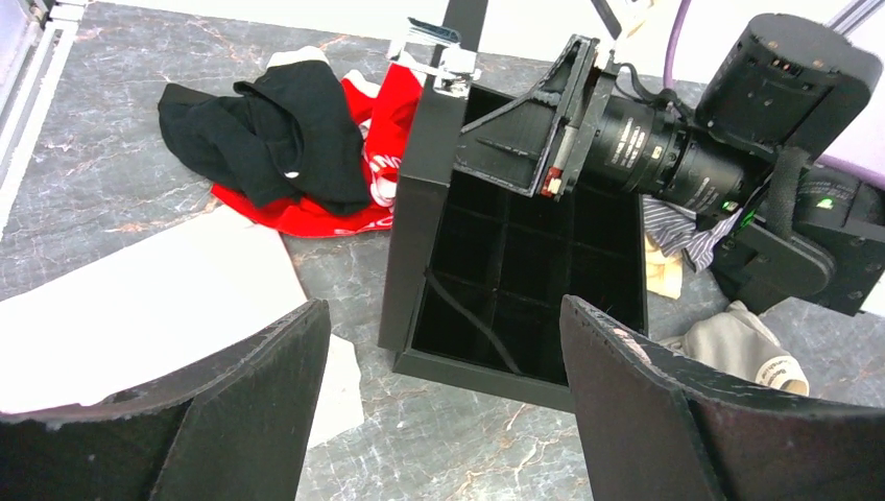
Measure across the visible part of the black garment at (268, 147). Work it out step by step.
True span: about 19.3 cm
Edge pixels: (182, 162), (359, 132)
Span in pixels = sqrt((359 - 182)^2 + (162 - 132)^2) = 180 px
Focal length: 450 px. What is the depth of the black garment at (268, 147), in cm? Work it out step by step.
Distance = focal length * true span / span in pixels = 450 * 19.3 / 180 = 48.2 cm
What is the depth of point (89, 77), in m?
0.52
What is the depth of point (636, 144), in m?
0.28
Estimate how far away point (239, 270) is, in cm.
42.7
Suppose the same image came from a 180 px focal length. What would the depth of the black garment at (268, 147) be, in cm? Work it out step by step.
Distance = focal length * true span / span in pixels = 180 * 19.3 / 180 = 19.3 cm
